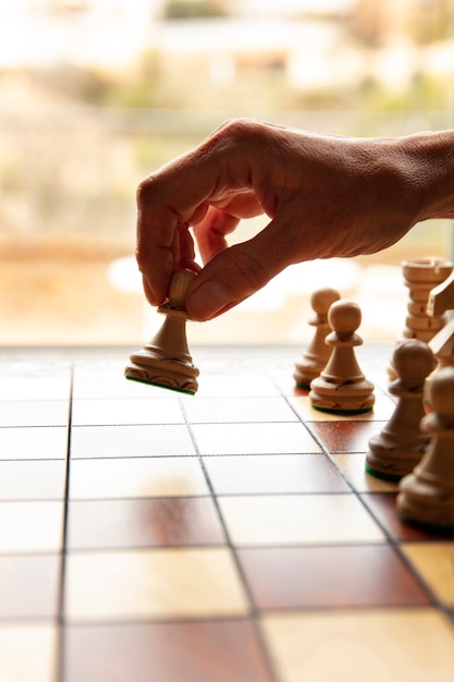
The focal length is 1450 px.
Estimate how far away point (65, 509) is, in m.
0.49
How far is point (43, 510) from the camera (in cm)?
49.5
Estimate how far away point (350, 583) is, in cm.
44.6
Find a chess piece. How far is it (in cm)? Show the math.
Position in the image: (404, 416)
Endpoints: (390, 478), (419, 340)
Apparent size = sqrt((419 - 390)^2 + (478 - 340)^2) = 141 px
Real size: about 5.2 cm
Distance from the camera = focal length * real size / apparent size = 1450 * 5.2 / 141 = 53.5 cm
